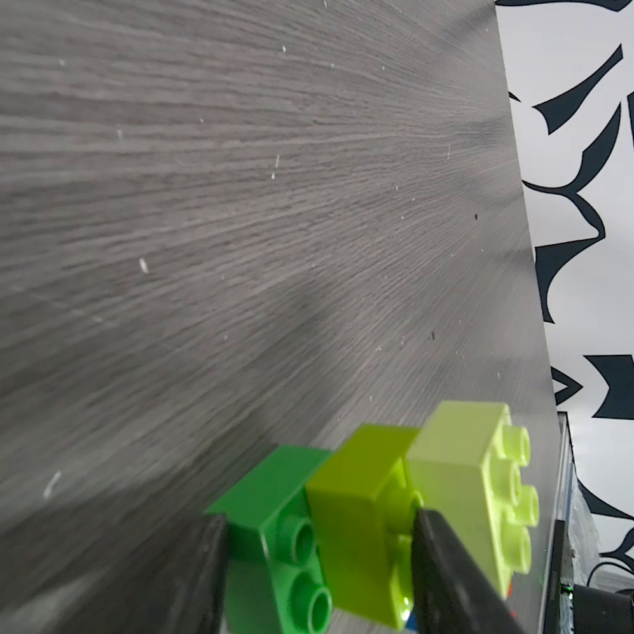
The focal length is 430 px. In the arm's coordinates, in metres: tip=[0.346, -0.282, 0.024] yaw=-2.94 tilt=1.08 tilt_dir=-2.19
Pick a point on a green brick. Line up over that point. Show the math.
Green brick: at (275, 565)
Spot straight below the gripper: (305, 540)
Error right in the image ≈ -0.014 m
Error up in the image ≈ 0.001 m
Image right, in the arm's axes = (cos(yaw), sin(yaw)) = (cos(-2.94), sin(-2.94)) = (-0.980, -0.200)
Image up, in the arm's axes = (-sin(yaw), cos(yaw)) = (0.200, -0.980)
Move = error right × image right + error up × image up = -0.014 × (-0.980, -0.200) + 0.001 × (0.200, -0.980) = (0.014, 0.002) m
Target = tip + move = (0.346, -0.282) + (0.014, 0.002) = (0.360, -0.280) m
Distance to move = √(0.014² + 0.002²) = 0.014 m
Lined up already (within 0.02 m)? 0.014 < 0.02, so yes
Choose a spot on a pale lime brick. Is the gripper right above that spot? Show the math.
Pale lime brick: at (472, 485)
Spot straight below the gripper: (305, 540)
Error right in the image ≈ 0.012 m
Error up in the image ≈ 0.013 m
Image right, in the arm's axes = (cos(yaw), sin(yaw)) = (cos(-2.94), sin(-2.94)) = (-0.980, -0.200)
Image up, in the arm's axes = (-sin(yaw), cos(yaw)) = (0.200, -0.980)
Move = error right × image right + error up × image up = 0.012 × (-0.980, -0.200) + 0.013 × (0.200, -0.980) = (-0.009, -0.015) m
Target = tip + move = (0.346, -0.282) + (-0.009, -0.015) = (0.337, -0.297) m
Distance to move = √((-0.009)² + (-0.015)²) = 0.017 m
Lined up (within 0.02 m)? 0.017 < 0.02, so yes
